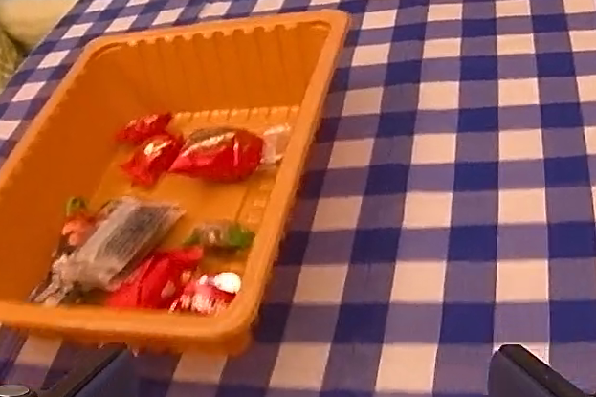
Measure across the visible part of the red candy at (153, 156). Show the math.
Physical size ≈ 4.5 cm
Opposite edges: (131, 181), (174, 135)
Size in the image = √((174 − 131)² + (181 − 135)²) = 63 px
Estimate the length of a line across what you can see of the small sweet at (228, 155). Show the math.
Physical size ≈ 5.4 cm
Opposite edges: (180, 151), (261, 158)
Size in the image = √((261 − 180)² + (158 − 151)²) = 81 px
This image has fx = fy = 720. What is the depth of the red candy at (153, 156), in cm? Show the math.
Depth = focal length × physical size ÷ size in the image = 720 × 4.5 ÷ 63 = 51.4 cm
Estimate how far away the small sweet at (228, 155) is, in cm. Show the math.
Depth = focal length × physical size ÷ size in the image = 720 × 5.4 ÷ 81 = 48.0 cm
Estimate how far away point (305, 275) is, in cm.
40.6
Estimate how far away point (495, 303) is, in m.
0.36
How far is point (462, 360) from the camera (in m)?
0.34
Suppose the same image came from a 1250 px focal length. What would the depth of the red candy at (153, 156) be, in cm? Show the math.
Depth = focal length × physical size ÷ size in the image = 1250 × 4.5 ÷ 63 = 89.3 cm
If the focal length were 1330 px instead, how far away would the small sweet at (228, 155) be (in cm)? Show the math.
Depth = focal length × physical size ÷ size in the image = 1330 × 5.4 ÷ 81 = 88.7 cm
